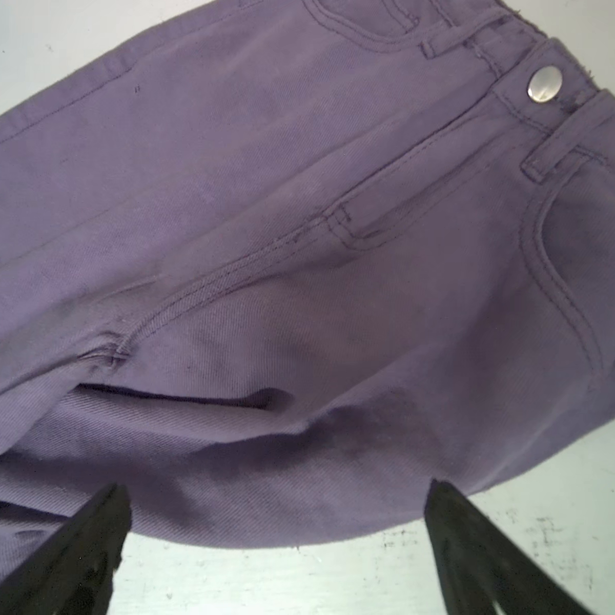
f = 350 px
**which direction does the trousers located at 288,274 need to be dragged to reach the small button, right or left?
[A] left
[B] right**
B

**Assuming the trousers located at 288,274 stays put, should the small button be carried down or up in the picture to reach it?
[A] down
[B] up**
A

